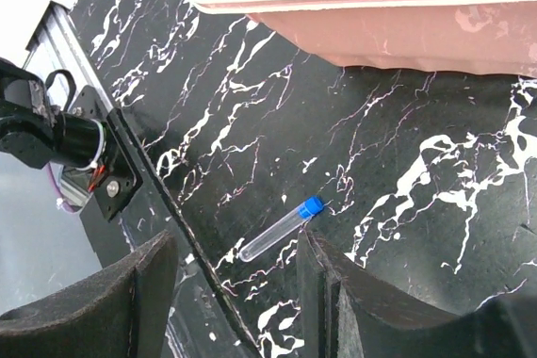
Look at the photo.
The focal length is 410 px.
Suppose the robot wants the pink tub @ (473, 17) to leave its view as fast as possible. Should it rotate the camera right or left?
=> Left.
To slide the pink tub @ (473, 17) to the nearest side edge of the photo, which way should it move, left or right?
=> Right.
